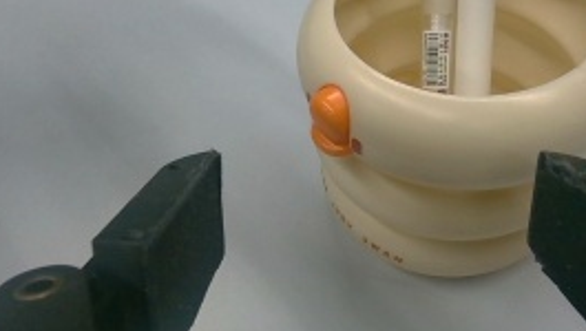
Operator: What is the depth value of the spot at pixel (x=573, y=274)? (in millimetres) Digits only.
Robot: 80
Operator: What is the depth value of the spot at pixel (x=306, y=18)? (in millimetres) Digits only.
Robot: 152
Operator: What is the depth value of the spot at pixel (x=259, y=268)? (in millimetres) Digits only.
Robot: 207
Operator: What is the depth value of the spot at pixel (x=71, y=279)? (in millimetres) Digits only.
Robot: 67
Operator: What is the depth value of the spot at pixel (x=480, y=199)? (in millimetres) Digits only.
Robot: 137
Operator: What is the depth value of the spot at pixel (x=483, y=305)? (in millimetres) Digits only.
Robot: 181
Operator: What distance is the spot at pixel (x=96, y=151) from the camera at? (in millimetres) Digits only.
Robot: 262
Operator: How much is the distance from the spot at pixel (x=71, y=279) to the spot at pixel (x=573, y=274)? (in millimetres) Digits only.
Robot: 80
